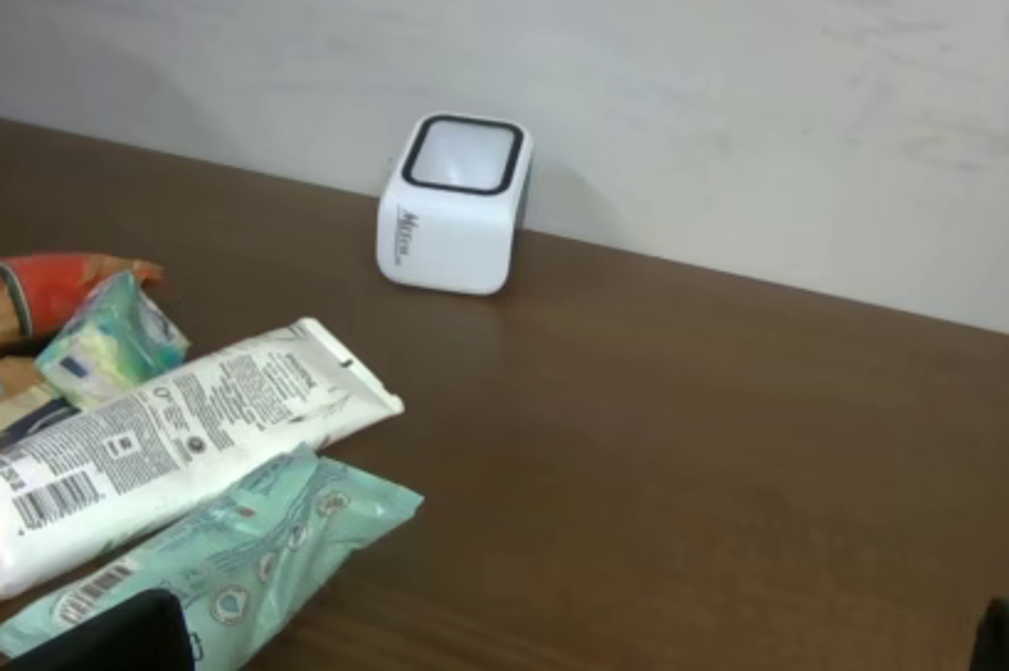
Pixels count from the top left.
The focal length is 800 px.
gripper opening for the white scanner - 93 millimetres
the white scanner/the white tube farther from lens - The white scanner
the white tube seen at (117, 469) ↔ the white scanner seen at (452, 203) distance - 274 millimetres
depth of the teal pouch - 280 millimetres
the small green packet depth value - 371 millimetres
